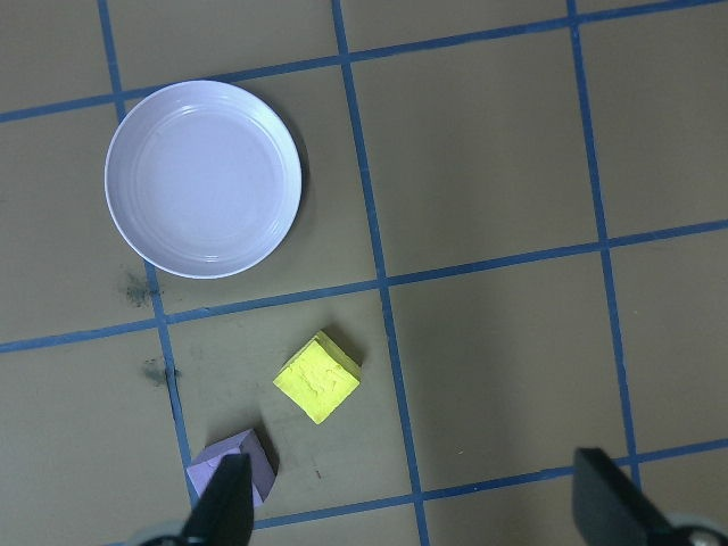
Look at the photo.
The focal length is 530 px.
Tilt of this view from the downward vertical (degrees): 3
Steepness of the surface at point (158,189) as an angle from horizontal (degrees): 6
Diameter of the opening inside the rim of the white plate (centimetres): 18.9
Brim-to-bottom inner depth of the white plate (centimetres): 2.0
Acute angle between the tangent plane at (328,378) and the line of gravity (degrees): 87
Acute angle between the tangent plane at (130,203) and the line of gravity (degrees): 61
